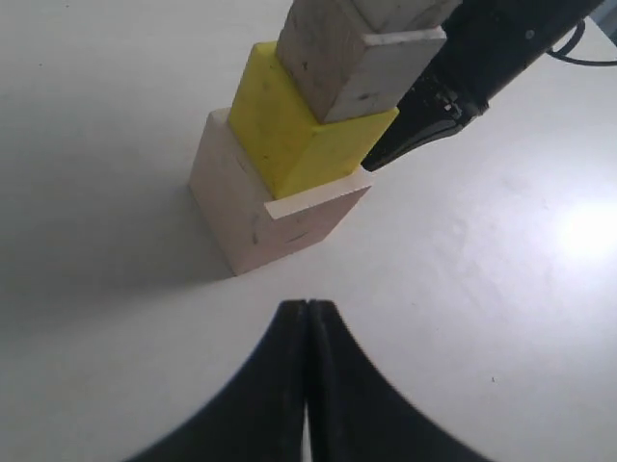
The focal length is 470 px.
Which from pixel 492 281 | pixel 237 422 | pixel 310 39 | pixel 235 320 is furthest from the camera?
pixel 492 281

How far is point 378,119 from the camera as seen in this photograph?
241 mm

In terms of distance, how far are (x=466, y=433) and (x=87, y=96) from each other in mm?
363

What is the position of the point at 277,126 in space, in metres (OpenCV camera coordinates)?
(-0.015, -0.043, 0.245)

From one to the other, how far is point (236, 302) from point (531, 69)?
54.3 centimetres

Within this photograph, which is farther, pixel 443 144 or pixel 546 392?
pixel 443 144

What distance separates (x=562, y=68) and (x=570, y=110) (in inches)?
3.56

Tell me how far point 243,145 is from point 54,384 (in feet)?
0.540

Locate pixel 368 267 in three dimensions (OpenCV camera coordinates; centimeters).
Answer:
(4.9, 4.5, 37.3)

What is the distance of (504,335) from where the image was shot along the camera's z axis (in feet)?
1.275

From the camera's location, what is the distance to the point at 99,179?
0.324 metres

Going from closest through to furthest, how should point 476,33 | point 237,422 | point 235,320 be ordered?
point 237,422
point 476,33
point 235,320

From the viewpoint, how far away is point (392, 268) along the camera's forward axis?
38.1 cm

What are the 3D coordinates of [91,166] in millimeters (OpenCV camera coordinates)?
(-148, -30, 327)

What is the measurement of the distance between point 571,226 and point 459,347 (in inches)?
8.88

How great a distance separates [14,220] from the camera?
28.9cm

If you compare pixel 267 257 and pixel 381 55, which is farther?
pixel 267 257

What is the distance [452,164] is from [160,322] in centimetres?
32.3

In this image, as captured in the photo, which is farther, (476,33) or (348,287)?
(348,287)

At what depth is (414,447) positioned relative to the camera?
6.1cm

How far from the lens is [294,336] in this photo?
9.5cm

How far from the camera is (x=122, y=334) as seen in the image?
0.916ft

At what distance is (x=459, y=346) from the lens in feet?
1.200
